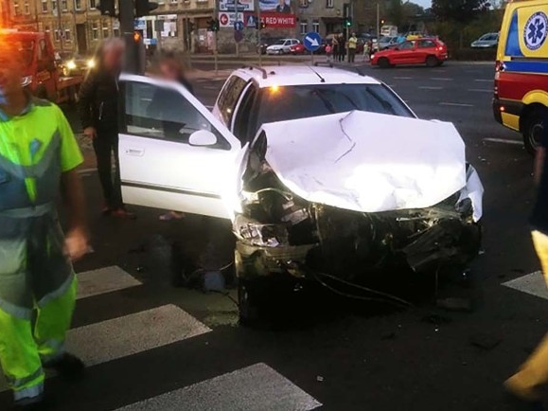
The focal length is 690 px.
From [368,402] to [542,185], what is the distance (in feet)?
4.88

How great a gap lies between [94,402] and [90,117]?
446 cm

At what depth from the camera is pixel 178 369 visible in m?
4.22

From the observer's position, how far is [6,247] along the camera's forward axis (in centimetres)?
350

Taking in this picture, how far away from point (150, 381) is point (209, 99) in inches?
718

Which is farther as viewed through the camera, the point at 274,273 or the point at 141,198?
the point at 141,198

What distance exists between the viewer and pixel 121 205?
8.10 metres

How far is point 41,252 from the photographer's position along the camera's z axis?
3.65 meters

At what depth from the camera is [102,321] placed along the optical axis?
501 centimetres

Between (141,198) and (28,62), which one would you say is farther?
(28,62)

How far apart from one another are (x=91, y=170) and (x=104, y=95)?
347 cm

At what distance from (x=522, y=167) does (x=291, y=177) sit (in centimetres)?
631

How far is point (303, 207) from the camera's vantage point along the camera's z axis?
493 cm

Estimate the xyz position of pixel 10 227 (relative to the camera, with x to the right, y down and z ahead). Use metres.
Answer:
(-1.34, 0.11, 3.49)

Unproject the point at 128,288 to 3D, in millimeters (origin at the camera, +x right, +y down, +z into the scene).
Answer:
(-1208, 686, 5705)

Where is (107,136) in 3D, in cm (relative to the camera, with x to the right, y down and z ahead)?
(-187, -77, 772)

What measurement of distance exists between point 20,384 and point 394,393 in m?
2.03

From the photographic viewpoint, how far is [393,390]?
154 inches

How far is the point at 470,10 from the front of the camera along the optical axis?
178 feet

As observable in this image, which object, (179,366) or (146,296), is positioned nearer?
(179,366)

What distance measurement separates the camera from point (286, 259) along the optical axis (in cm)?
470

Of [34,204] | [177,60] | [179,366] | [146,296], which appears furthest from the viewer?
[177,60]

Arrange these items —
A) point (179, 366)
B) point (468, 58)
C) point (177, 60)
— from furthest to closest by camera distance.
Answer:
point (468, 58) > point (177, 60) > point (179, 366)
